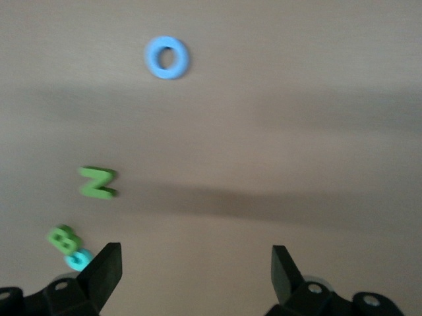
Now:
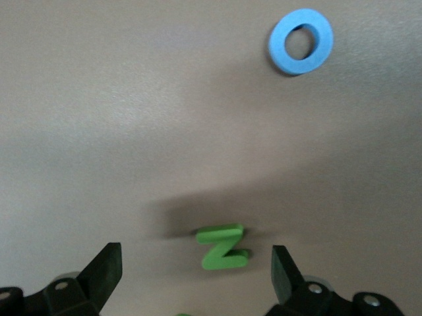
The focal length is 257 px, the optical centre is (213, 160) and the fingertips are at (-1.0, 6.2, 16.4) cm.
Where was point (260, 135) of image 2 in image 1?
[134, 111]
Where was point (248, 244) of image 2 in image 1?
[116, 186]
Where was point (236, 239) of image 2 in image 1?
[107, 180]
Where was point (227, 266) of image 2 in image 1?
[97, 196]
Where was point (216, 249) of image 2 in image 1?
[91, 182]
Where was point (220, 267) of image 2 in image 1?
[92, 196]
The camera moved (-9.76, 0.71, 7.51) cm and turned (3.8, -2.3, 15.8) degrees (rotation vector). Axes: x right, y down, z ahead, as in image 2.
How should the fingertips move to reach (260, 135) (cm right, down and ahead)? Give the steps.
Match in image 1: (134, 111)
Lens distortion: small
Corrected for the turn = (134, 111) rotated by (-3.8, 2.3, -15.8) degrees = (138, 150)
Parallax in x = 138 − 260 = -122 px
Pixels from centre = 138 − 213 = -75 px
Depth = (focal length × move right − pixels from centre × move ahead) / parallax = (257 × (-9.76) − (-75) × 7.51) / (-122) = (-2508.32 − (-563.25)) / (-122) = -1945.07 / (-122) = 15.9 cm
Right of the camera = (x − centre x) × depth / focal length = (260 − 213) × 15.9 / 257 = 2.9 cm
Down from the camera = (y − centre y) × depth / focal length = (135 − 160) × 15.9 / 257 = -1.5 cm
Offset = (right, down, depth) − fingertips = (2.9, -1.5, 15.9) − (-1.0, 6.2, 16.4) = (3.9, -7.7, -0.5) cm
Between the fingers? no
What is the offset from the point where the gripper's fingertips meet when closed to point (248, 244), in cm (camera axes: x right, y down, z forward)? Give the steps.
Match in image 1: (116, 186)
Lens distortion: small
Corrected for the turn = (116, 186) rotated by (-3.8, 2.3, -15.8) degrees = (139, 227)
Parallax in x = 139 − 248 = -109 px
Pixels from centre = 139 − 213 = -74 px
Depth = (focal length × move right − pixels from centre × move ahead) / parallax = (257 × (-9.76) − (-74) × 7.51) / (-109) = (-2508.32 − (-555.74)) / (-109) = -1952.58 / (-109) = 17.9 cm
Right of the camera = (x − centre x) × depth / focal length = (248 − 213) × 17.9 / 257 = 2.4 cm
Down from the camera = (y − centre y) × depth / focal length = (244 − 160) × 17.9 / 257 = 5.9 cm
Offset = (right, down, depth) − fingertips = (2.4, 5.9, 17.9) − (-1.0, 6.2, 16.4) = (3.4, -0.3, 1.5) cm
Between the fingers? no
